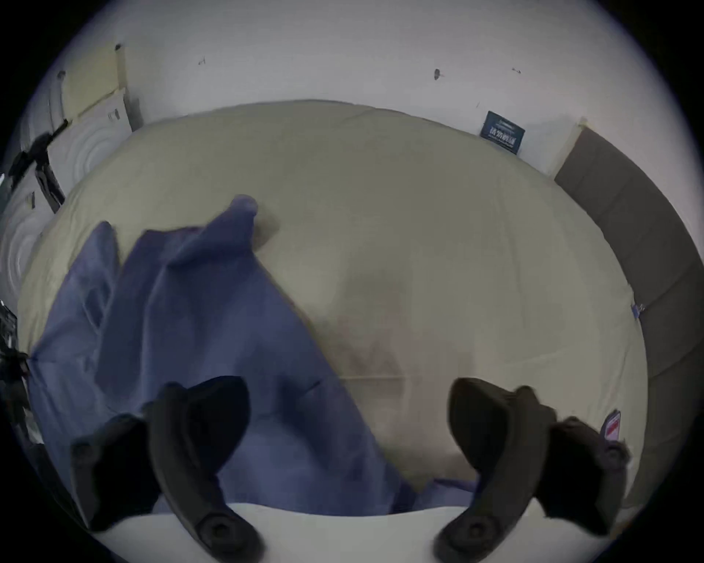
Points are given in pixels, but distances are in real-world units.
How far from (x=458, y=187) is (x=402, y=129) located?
0.218 metres

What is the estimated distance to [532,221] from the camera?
26.2cm

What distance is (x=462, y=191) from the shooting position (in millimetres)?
253

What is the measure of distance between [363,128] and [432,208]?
0.233 m

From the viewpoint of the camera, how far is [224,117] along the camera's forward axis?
0.305m

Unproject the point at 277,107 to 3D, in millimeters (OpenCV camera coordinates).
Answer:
(-172, -403, 350)

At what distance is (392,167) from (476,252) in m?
0.153

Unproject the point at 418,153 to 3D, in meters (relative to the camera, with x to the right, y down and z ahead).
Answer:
(0.112, -0.215, 0.295)

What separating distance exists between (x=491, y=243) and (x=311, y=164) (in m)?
0.235

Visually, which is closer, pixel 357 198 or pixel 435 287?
pixel 435 287

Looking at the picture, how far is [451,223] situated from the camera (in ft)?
0.684

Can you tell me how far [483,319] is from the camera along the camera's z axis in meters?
0.155

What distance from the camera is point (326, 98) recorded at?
43.6 cm

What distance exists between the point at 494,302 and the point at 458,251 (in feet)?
0.202

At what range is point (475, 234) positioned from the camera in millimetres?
207

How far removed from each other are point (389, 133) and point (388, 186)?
0.202 meters

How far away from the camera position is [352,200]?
20.0cm

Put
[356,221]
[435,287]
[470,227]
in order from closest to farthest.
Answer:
[435,287], [356,221], [470,227]

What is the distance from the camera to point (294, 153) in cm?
23.5

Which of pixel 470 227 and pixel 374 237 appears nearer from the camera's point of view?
pixel 374 237

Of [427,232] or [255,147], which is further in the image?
[255,147]

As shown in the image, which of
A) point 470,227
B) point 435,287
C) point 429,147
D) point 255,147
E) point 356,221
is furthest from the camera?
point 429,147

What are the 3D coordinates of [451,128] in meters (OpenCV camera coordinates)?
(0.301, -0.465, 0.473)
